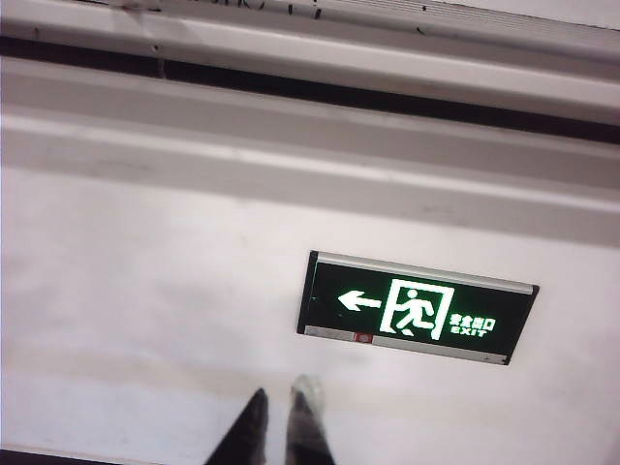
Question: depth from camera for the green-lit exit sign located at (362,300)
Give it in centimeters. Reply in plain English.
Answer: The green-lit exit sign located at (362,300) sits 75.5 cm from the camera.

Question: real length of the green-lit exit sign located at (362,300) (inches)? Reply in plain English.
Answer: The overall length of the green-lit exit sign located at (362,300) works out to 15.1 in.

